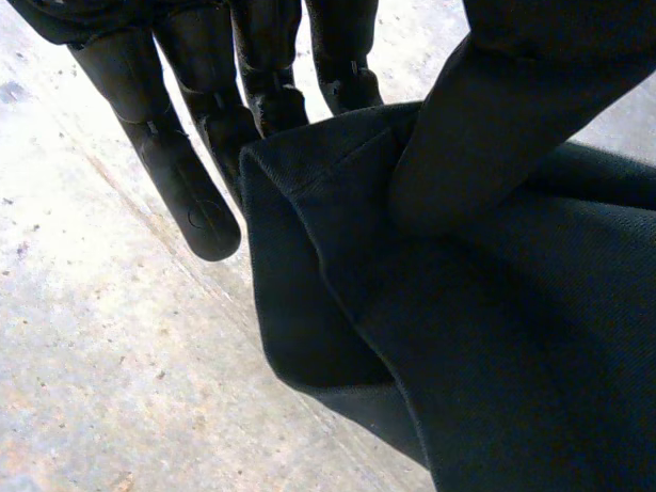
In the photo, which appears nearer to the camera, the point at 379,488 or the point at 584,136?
the point at 379,488

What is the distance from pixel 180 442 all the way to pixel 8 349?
26.7cm

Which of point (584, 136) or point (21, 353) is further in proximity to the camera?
point (584, 136)

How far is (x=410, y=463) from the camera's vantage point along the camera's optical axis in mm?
604

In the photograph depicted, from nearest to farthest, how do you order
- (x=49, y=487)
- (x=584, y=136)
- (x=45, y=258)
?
1. (x=49, y=487)
2. (x=45, y=258)
3. (x=584, y=136)

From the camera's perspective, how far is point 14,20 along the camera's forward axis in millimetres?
779

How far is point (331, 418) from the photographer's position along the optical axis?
23.90 inches

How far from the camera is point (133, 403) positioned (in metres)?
0.56

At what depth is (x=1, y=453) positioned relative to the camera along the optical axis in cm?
50.9

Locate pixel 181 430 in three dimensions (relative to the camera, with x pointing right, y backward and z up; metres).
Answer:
(-0.199, -0.560, -0.251)

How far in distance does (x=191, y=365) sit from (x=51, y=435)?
0.617ft

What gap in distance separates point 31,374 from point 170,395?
0.602 feet

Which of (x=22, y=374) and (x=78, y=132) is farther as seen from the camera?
(x=78, y=132)

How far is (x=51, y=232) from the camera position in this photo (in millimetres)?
634

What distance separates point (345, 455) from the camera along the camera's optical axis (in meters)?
0.59

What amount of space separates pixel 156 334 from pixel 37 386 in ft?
0.52

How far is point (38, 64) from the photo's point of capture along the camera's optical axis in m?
0.75

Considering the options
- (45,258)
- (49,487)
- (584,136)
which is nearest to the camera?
(49,487)

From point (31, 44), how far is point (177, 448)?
76.2 cm

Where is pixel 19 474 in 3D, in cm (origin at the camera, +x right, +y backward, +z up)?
(-37.9, -50.4, -28.1)

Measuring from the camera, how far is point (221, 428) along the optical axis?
0.57m

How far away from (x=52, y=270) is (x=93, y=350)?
0.14 m

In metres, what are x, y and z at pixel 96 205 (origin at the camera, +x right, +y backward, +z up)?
(-0.372, -0.667, 0.065)
